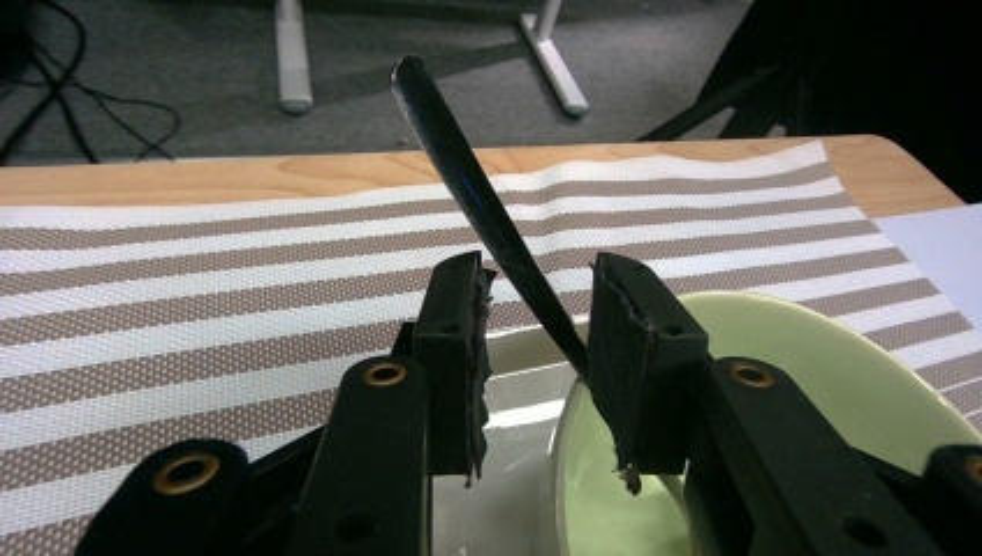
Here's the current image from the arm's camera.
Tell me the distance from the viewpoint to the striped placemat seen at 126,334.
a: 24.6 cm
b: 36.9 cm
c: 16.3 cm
c
